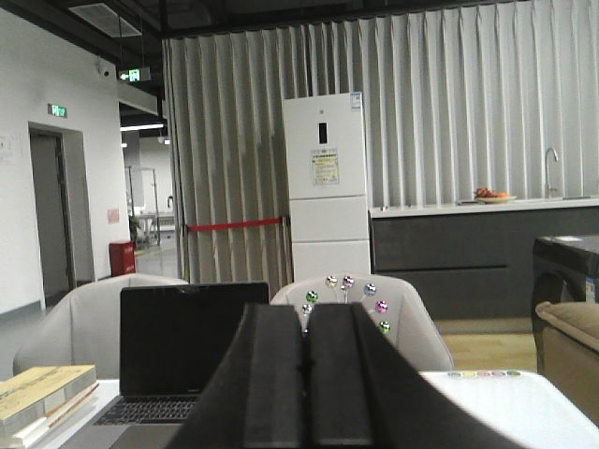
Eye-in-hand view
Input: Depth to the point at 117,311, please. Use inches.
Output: It's roughly 51.7 in from the lens.
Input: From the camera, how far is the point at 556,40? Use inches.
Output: Its depth is about 148.4 in.
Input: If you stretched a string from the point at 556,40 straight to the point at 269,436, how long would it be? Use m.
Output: The distance is about 4.494 m.
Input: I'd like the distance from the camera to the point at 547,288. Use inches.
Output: Depth: 81.6 in.
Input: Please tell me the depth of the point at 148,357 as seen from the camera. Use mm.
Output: 901 mm from the camera.
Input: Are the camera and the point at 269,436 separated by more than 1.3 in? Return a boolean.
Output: True
